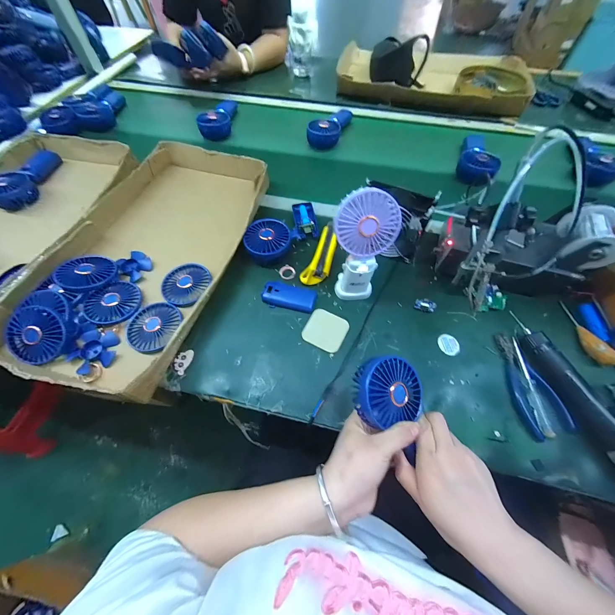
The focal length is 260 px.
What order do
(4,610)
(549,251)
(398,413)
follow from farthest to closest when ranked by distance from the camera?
(4,610) → (549,251) → (398,413)

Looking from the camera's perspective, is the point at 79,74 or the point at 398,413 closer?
the point at 398,413

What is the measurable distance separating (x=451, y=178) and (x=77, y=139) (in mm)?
894

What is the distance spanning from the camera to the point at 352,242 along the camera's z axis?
0.361 m

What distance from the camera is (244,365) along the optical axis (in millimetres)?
406

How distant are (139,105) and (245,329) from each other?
0.866m

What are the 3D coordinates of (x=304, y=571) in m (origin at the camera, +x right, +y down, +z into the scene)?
(-0.002, 0.204, 0.199)

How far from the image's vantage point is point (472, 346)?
417 mm

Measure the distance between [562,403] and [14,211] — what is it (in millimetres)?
1068

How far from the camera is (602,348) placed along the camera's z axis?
392 millimetres

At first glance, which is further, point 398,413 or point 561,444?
point 561,444

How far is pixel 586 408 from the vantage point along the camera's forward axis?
352mm

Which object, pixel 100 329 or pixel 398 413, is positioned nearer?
pixel 398 413

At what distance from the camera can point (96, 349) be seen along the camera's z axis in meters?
0.412

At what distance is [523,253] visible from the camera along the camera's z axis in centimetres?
40.7

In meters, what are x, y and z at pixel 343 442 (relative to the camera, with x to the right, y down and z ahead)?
(0.042, 0.156, 0.300)

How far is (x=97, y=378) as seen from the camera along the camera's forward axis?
391 millimetres

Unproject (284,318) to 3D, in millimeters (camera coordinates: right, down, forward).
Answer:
(-40, 19, 448)

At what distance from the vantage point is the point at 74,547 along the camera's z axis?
0.764 meters

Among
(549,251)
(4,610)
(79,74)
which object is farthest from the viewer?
(79,74)

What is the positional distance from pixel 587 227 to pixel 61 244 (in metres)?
0.841

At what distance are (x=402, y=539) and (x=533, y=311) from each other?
396 mm

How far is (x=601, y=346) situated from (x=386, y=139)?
2.298 ft
